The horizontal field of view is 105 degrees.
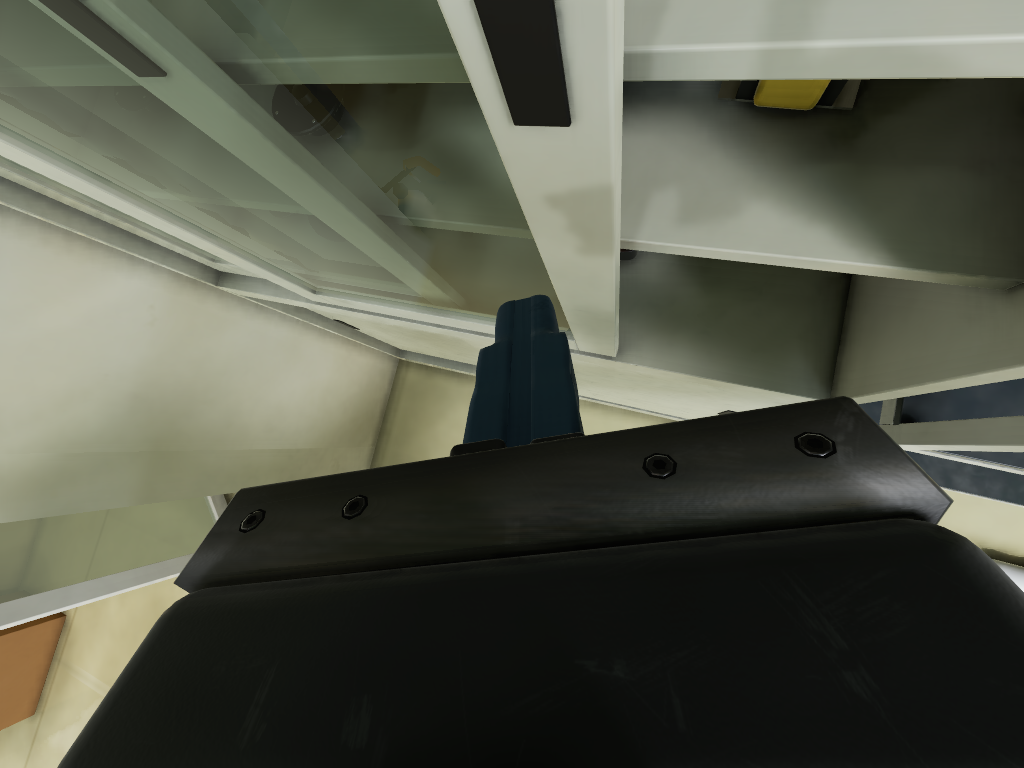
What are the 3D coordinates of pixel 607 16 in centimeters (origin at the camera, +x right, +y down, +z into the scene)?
(2.5, -9.7, 10.4)

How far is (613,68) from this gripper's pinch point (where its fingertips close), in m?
0.082

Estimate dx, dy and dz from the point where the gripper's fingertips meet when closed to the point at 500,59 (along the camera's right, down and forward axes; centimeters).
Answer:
(-1.0, -7.6, -3.0)

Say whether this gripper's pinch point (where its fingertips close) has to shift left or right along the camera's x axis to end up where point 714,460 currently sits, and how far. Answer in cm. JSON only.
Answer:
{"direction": "right", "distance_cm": 2.3}

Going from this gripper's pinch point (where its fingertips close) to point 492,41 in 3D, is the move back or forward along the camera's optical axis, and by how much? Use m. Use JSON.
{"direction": "back", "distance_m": 0.035}

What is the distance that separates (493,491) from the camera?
6.2cm

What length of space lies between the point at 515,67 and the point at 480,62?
1.3 cm

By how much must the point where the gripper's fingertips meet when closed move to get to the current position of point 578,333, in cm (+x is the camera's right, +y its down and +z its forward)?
(6.8, -3.2, 29.0)

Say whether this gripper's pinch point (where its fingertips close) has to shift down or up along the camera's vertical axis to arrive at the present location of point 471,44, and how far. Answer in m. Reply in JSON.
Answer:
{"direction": "up", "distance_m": 0.081}

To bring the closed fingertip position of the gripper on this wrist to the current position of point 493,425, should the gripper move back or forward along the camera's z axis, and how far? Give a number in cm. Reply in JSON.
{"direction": "back", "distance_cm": 5.8}

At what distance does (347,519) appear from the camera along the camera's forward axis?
6.6cm

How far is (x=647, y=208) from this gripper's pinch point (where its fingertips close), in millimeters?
225

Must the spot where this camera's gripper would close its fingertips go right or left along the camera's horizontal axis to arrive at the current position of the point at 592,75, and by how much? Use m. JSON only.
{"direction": "right", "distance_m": 0.018}

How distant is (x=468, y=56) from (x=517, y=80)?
0.017 meters

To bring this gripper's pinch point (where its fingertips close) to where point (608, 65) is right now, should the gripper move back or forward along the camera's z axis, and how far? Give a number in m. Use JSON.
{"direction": "back", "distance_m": 0.033}

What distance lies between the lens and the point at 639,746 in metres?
0.035

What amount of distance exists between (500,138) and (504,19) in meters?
0.051

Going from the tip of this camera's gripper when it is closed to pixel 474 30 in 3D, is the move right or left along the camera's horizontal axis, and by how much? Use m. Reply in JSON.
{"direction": "left", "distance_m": 0.018}

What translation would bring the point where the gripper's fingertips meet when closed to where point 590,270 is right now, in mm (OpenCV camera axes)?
(46, -52, 115)

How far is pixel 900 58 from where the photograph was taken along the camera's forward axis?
14.2cm
